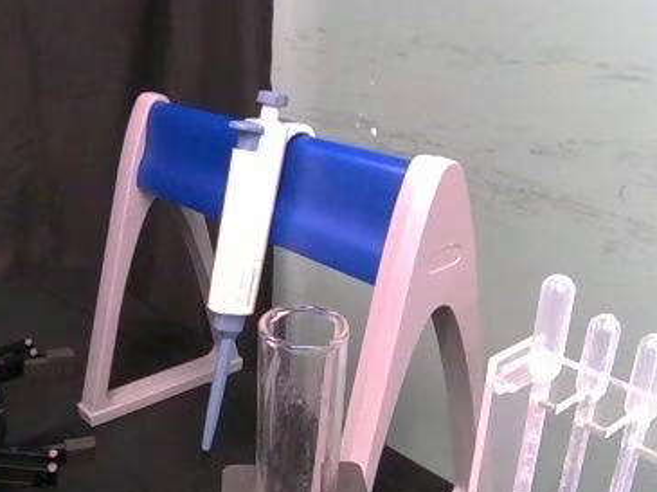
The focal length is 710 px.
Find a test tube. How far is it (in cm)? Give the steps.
Position in the image: (317, 415)
Opposite edges: (256, 467), (337, 470)
Size in pixels = sqrt((337 - 256)^2 + (470 - 467)^2) = 81 px
Actual size ≈ 1.5 cm
Depth = focal length * actual size / size in pixels = 710 * 1.5 / 81 = 13.1 cm
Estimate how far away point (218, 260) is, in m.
0.440
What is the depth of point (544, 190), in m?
0.741
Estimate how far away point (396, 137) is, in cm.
87.0
